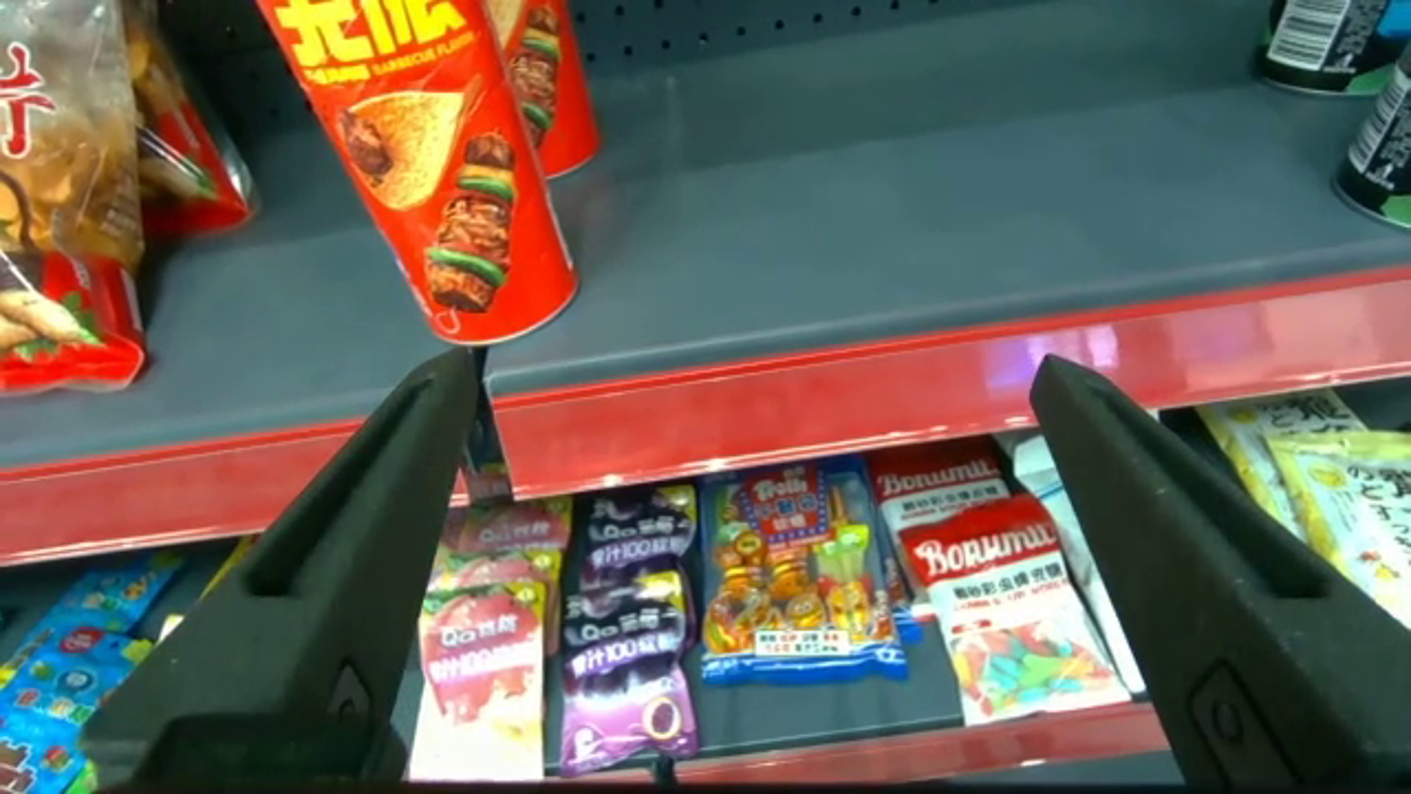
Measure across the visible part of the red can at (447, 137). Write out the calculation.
Real size ≈ 5.8 cm
Edges: (358, 184), (516, 101)
Size in pixels = √((516 − 358)² + (184 − 101)²) = 178 px
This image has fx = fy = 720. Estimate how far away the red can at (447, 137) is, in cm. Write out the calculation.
Depth = focal length × real size / size in pixels = 720 × 5.8 / 178 = 23.5 cm
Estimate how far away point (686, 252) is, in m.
0.301
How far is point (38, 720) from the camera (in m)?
0.631
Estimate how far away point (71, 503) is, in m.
0.267
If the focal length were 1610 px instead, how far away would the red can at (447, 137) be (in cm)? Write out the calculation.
Depth = focal length × real size / size in pixels = 1610 × 5.8 / 178 = 52.5 cm
